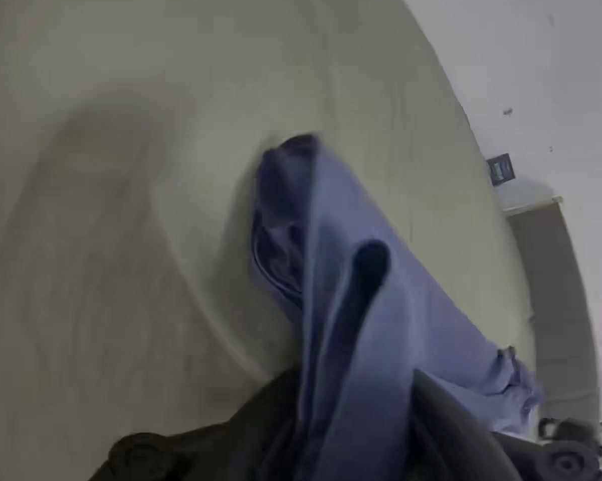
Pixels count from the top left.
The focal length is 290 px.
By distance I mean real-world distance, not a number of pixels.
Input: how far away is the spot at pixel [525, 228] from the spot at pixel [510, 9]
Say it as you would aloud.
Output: One hundred one centimetres.
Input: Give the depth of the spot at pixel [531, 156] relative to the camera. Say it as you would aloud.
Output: Ninety-seven centimetres.
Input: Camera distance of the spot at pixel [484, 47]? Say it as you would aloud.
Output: Sixty-nine centimetres.
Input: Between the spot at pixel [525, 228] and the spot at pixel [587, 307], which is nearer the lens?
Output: The spot at pixel [587, 307].
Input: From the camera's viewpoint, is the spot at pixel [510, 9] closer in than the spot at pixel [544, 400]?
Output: Yes.
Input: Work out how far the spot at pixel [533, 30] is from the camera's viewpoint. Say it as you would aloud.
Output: Fifty-six centimetres.
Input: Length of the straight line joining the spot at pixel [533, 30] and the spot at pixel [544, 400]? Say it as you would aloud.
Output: One hundred thirty-five centimetres.
